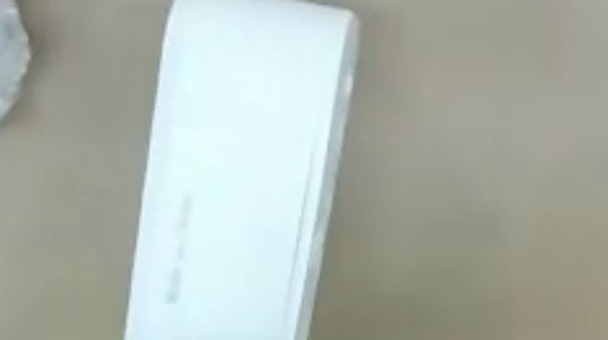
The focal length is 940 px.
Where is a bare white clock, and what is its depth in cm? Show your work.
Location: (235, 222)
Edges: (139, 213), (322, 243)
Size in pixels = sqrt((322 - 139)^2 + (243 - 213)^2) = 185 px
Actual size ≈ 4.9 cm
Depth = focal length * actual size / size in pixels = 940 * 4.9 / 185 = 24.9 cm
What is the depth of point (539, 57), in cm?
28.4
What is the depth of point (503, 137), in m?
0.291
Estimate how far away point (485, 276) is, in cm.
30.2
